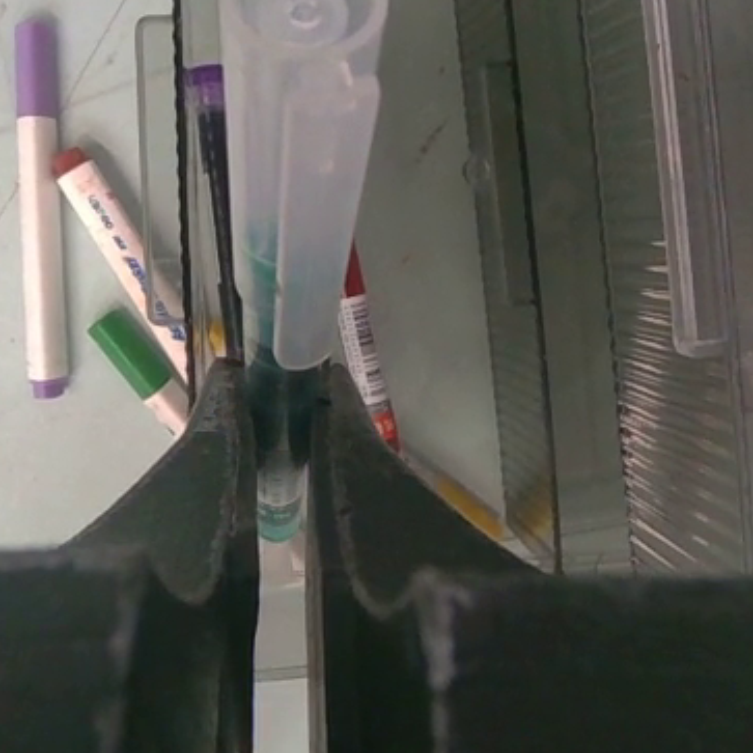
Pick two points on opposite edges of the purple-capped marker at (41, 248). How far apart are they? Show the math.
Physical span ≈ 12.4 cm
Edges: (34, 17), (46, 396)
Apparent span = √((46 - 34)² + (396 - 17)²) = 379 px
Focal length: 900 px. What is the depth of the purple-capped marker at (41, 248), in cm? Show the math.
Depth = focal length × physical span / apparent span = 900 × 12.4 / 379 = 29.4 cm
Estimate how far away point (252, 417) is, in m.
0.117
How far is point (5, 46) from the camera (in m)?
0.296
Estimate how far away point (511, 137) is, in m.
0.245
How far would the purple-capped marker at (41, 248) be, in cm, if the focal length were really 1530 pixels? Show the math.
Depth = focal length × physical span / apparent span = 1530 × 12.4 / 379 = 50.1 cm
